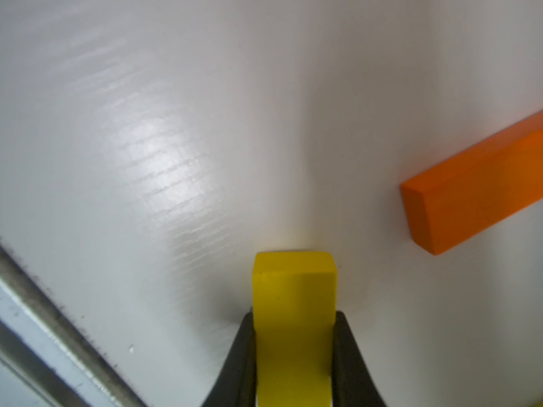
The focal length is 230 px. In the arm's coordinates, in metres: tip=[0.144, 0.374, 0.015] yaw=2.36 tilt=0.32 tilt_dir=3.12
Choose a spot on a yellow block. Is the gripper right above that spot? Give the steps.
Yellow block: at (293, 299)
Spot straight below the gripper: (289, 331)
Error right in the picture ≈ -0.001 m
Error up in the picture ≈ 0.023 m
Picture right, in the arm's axes = (cos(yaw), sin(yaw)) = (cos(2.36), sin(2.36)) = (-0.710, 0.704)
Picture up, in the arm's axes = (-sin(yaw), cos(yaw)) = (-0.704, -0.710)
Move = error right · picture right + error up · picture up = -0.001 · (-0.710, 0.704) + 0.023 · (-0.704, -0.710) = (-0.015, -0.017) m
Target = tip + move = (0.144, 0.374) + (-0.015, -0.017) = (0.129, 0.357) m
Distance to move = √((-0.015)² + (-0.017)²) = 0.023 m
Lined up (within 0.02 m)? 0.023 ≥ 0.02, so no
